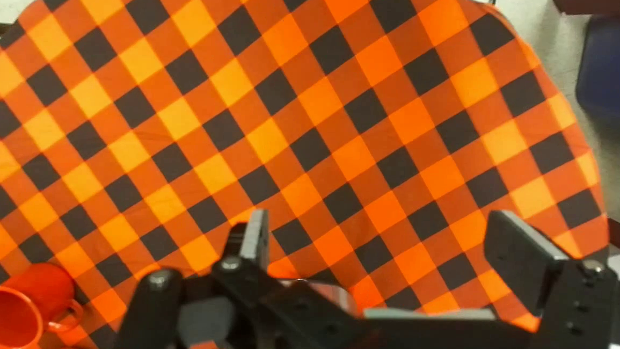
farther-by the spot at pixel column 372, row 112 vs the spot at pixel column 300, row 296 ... 37.5 centimeters
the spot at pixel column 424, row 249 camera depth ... 50.5 centimeters
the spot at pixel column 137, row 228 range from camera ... 53.1 centimeters
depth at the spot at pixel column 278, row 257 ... 52.3 centimeters
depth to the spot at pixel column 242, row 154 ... 49.4 centimeters
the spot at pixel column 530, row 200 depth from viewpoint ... 48.3 centimeters
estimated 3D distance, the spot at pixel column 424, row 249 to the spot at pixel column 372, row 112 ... 18.7 centimeters
